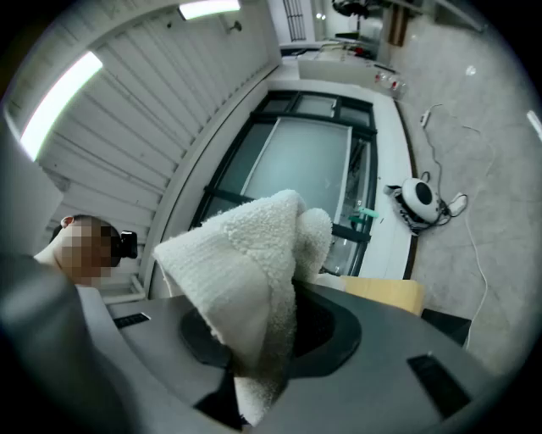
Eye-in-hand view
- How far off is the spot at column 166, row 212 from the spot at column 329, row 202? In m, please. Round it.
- 2.1 metres
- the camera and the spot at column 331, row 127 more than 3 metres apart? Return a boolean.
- false
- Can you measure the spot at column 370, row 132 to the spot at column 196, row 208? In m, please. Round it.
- 2.8 metres
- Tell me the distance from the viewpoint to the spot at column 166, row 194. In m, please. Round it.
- 1.4 metres
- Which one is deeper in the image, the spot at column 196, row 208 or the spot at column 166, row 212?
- the spot at column 196, row 208
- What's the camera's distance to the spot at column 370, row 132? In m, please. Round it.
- 1.3 metres
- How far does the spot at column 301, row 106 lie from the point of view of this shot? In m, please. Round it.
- 1.6 metres
